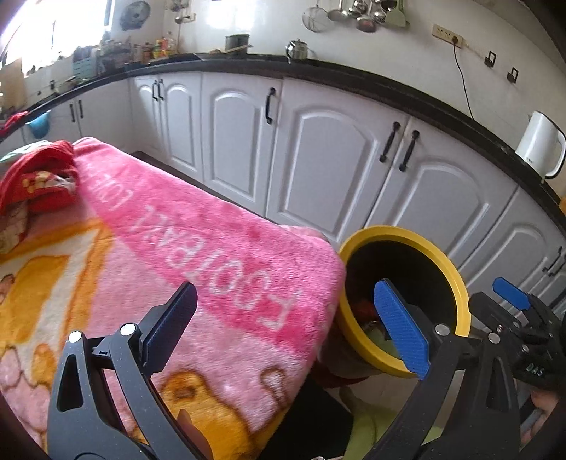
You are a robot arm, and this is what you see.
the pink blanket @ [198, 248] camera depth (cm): 24
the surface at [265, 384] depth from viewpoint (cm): 14
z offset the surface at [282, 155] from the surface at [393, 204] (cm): 13
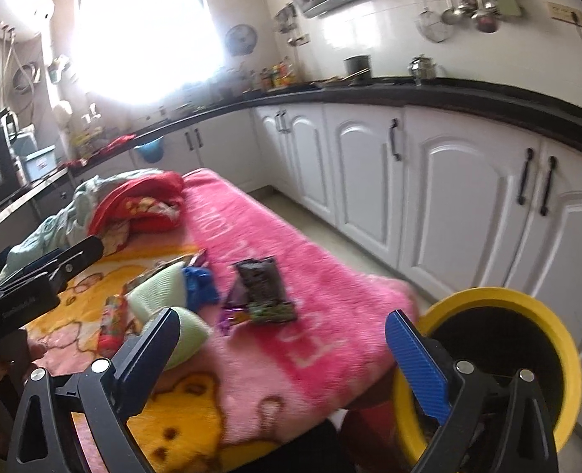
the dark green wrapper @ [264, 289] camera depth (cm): 25
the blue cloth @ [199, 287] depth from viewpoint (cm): 30
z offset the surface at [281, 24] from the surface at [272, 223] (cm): 120
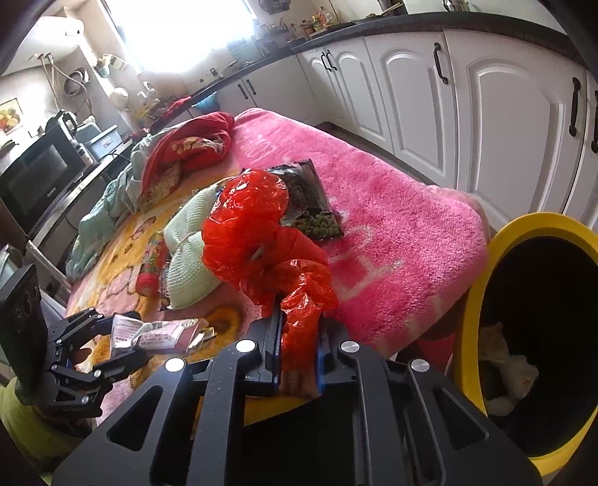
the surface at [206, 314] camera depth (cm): 19
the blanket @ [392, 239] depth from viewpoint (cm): 17
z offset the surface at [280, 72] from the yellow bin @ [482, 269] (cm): 112
